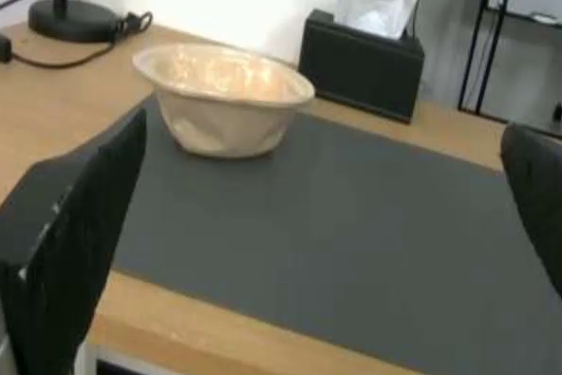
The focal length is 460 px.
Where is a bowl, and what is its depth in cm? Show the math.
Position in the image: (224, 98)
Edge pixels: (153, 94), (300, 110)
Apparent span = sqrt((300 - 153)**2 + (110 - 94)**2) = 148 px
Actual span ~ 16.2 cm
Distance = focal length * actual span / apparent span = 460 * 16.2 / 148 = 50.4 cm
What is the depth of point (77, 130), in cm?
52.2
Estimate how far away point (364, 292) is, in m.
0.392
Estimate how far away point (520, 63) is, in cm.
281.4
